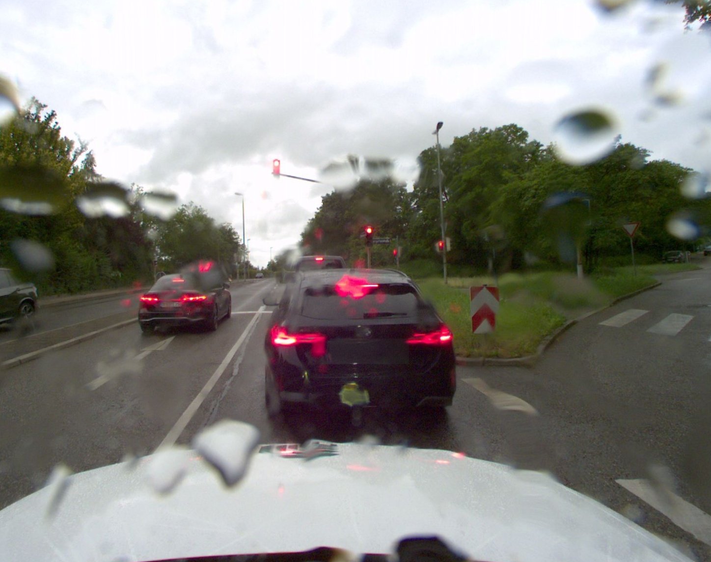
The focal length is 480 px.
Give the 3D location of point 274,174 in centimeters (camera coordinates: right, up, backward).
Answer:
(-341, 429, -1898)

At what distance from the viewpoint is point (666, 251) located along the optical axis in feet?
235

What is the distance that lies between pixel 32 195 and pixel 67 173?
345 centimetres

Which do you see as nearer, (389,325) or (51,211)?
(389,325)

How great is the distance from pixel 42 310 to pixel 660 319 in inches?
645

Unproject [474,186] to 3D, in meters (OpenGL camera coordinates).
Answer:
(11.46, 9.45, -49.56)

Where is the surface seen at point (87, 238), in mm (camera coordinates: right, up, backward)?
(-20704, 3227, -34043)

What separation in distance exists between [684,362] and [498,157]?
38.1 meters

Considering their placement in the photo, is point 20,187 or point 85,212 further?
point 85,212

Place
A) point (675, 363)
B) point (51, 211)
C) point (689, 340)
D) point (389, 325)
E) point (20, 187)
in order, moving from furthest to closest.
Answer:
point (51, 211), point (20, 187), point (689, 340), point (675, 363), point (389, 325)

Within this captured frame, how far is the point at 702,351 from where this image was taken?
8206mm

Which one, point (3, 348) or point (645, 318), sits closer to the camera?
point (3, 348)

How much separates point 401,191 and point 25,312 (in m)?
52.0

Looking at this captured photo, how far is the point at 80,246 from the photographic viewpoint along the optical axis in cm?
3340

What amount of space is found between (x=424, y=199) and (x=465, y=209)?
6.81m

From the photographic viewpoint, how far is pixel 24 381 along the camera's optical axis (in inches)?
249

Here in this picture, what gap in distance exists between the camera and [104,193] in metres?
35.2

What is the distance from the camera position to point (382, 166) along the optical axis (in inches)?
2367

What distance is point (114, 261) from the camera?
38.3 metres

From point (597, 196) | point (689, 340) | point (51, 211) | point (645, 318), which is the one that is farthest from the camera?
point (51, 211)

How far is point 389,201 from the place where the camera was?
59.6 m

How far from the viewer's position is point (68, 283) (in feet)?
94.6

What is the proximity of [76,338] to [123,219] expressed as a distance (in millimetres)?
32080
